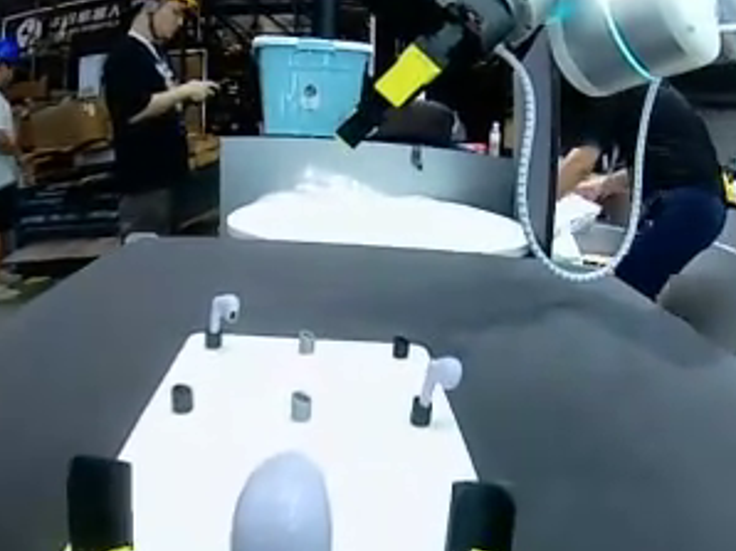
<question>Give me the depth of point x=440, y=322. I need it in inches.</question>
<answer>16.6 inches</answer>
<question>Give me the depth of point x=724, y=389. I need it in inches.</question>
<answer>13.5 inches</answer>
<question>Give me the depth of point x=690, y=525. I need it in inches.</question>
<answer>7.3 inches</answer>
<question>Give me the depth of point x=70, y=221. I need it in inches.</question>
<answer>106.1 inches</answer>
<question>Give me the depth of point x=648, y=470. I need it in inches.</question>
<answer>9.0 inches</answer>
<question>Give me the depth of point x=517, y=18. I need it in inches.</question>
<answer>16.3 inches</answer>
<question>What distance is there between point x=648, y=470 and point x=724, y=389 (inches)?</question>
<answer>7.2 inches</answer>
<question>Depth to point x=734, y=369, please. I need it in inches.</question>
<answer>15.3 inches</answer>
